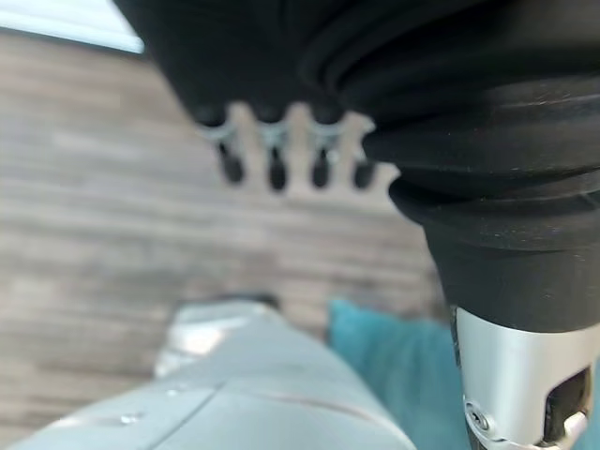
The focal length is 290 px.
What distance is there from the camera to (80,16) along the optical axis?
61.6 cm

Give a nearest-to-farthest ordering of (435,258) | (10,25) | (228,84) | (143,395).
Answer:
(435,258), (228,84), (143,395), (10,25)

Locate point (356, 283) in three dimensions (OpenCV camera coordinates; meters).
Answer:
(0.107, 0.089, 0.623)

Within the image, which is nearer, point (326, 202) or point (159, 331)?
point (159, 331)

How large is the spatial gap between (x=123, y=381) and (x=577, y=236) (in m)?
0.643

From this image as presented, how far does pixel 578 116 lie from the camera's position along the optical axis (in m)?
0.049

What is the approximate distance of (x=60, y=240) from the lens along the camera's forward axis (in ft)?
1.832

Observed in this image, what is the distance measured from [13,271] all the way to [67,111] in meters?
0.341

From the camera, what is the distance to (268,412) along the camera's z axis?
0.501 feet

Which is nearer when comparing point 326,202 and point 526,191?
point 526,191

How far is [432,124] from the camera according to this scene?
0.199 ft

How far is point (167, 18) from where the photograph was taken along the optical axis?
0.084m

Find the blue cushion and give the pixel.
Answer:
(394,360)

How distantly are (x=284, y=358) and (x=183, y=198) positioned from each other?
478 mm

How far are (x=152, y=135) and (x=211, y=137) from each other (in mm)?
592

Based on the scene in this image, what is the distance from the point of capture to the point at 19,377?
1.629ft

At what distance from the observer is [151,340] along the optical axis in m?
0.542

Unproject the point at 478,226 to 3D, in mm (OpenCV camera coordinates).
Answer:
(38, -3, 66)
